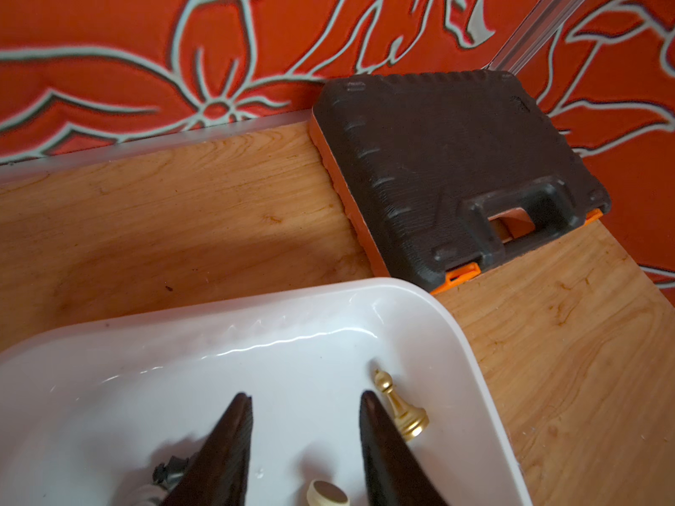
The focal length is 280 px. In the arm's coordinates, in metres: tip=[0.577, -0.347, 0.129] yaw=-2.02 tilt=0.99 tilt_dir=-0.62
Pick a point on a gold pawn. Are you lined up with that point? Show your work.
Gold pawn: at (410, 417)
Spot straight below the gripper: (264, 408)
Offset right in the picture ≈ 0.091 m
Offset up in the picture ≈ -0.005 m
Picture right, in the arm's axes = (cos(yaw), sin(yaw)) = (cos(-2.02), sin(-2.02)) = (-0.434, -0.901)
Picture up, in the arm's axes = (-sin(yaw), cos(yaw)) = (0.901, -0.434)
Move = offset right * picture right + offset up * picture up = 0.091 * (-0.434, -0.901) + (-0.005) * (0.901, -0.434) = (-0.044, -0.080) m
Target = tip + move = (0.577, -0.347) + (-0.044, -0.080) = (0.533, -0.427) m
Length of the move = sqrt((-0.044)^2 + (-0.080)^2) = 0.091 m
Lined up (within 0.02 m)? 0.091 >= 0.02, so no
